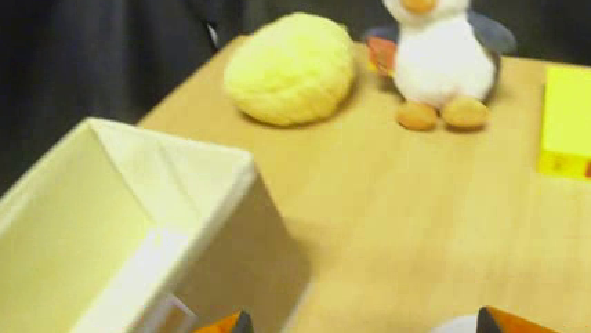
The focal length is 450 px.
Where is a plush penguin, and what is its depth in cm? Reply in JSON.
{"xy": [443, 64], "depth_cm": 48.2}
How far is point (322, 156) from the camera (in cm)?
50.8
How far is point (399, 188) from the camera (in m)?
0.45
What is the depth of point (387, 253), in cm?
38.8
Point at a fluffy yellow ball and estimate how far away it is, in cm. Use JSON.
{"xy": [290, 71], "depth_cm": 49.7}
